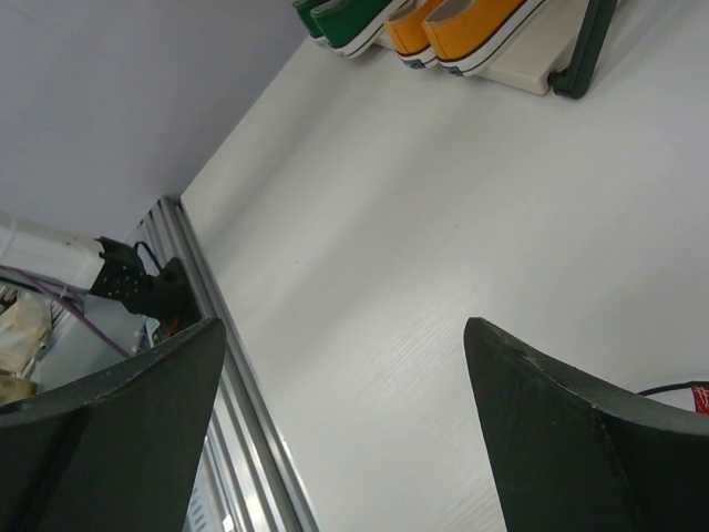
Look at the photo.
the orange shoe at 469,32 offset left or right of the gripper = 12 cm right
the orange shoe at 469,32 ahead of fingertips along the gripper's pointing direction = 39 cm
